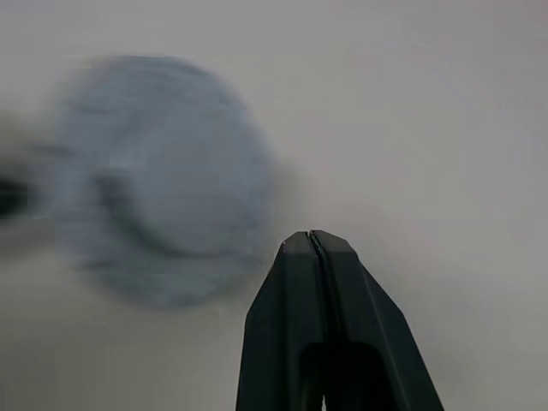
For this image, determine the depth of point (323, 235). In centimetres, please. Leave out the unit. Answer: 8.6
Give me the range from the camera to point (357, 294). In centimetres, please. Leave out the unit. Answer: 6.5
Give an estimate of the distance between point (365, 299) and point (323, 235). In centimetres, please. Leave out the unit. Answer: 2.5
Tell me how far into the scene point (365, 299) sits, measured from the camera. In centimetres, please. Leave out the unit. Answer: 6.4
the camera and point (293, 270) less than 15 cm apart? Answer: Yes.
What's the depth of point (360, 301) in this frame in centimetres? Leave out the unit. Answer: 6.3
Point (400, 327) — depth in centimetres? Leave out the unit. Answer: 6.2
